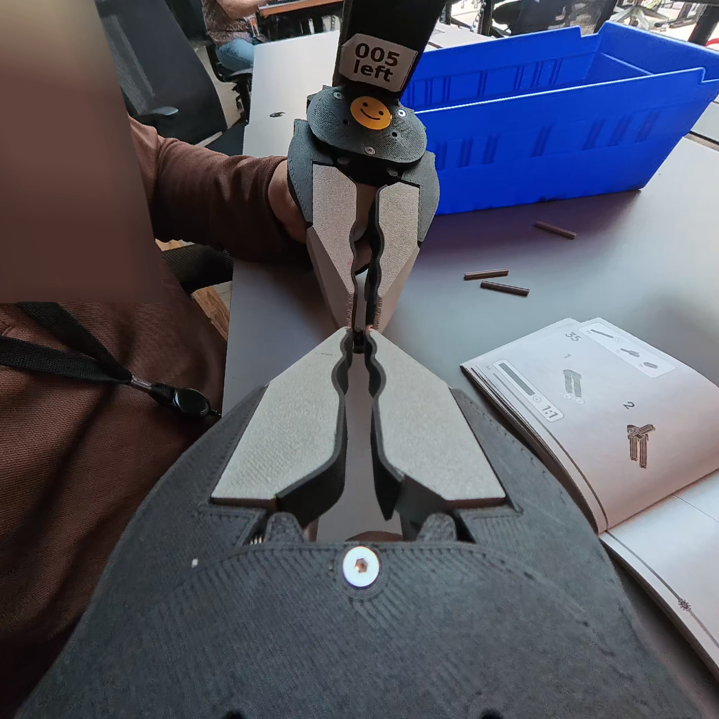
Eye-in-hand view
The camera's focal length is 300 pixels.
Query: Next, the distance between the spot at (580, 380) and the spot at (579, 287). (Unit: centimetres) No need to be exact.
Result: 11 cm
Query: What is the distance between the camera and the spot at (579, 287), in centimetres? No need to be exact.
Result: 26 cm
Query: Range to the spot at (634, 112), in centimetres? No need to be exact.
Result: 26 cm
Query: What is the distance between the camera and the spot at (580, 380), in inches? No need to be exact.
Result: 7 in
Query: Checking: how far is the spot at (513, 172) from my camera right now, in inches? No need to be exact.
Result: 12 in
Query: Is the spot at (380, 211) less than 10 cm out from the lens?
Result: no
